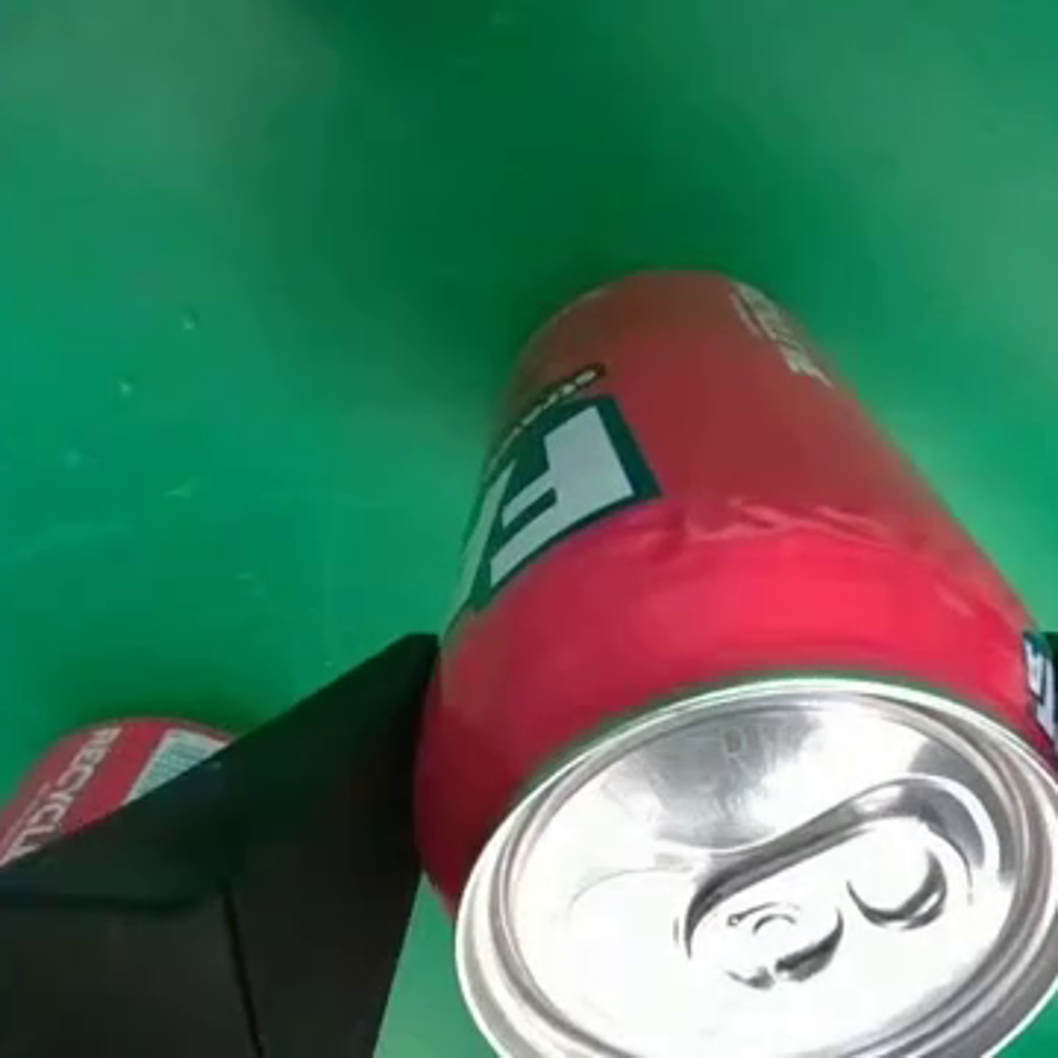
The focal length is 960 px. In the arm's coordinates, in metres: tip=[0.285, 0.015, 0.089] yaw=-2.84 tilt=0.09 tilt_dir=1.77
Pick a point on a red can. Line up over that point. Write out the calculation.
Red can: pixel (724, 559)
Spot straight below the gripper: (759, 684)
Error right in the picture ≈ -0.005 m
Error up in the picture ≈ 0.028 m
Picture right, in the arm's axes = (cos(yaw), sin(yaw)) = (cos(-2.84), sin(-2.84)) = (-0.955, -0.297)
Picture up, in the arm's axes = (-sin(yaw), cos(yaw)) = (0.297, -0.955)
Move = error right × picture right + error up × picture up = -0.005 × (-0.955, -0.297) + 0.028 × (0.297, -0.955) = (0.013, -0.025) m
Target = tip + move = (0.285, 0.015) + (0.013, -0.025) = (0.298, -0.010) m
Distance to move = √(0.013² + (-0.025)²) = 0.028 m
Lined up already (within 0.02 m)? 0.028 ≥ 0.02, so no
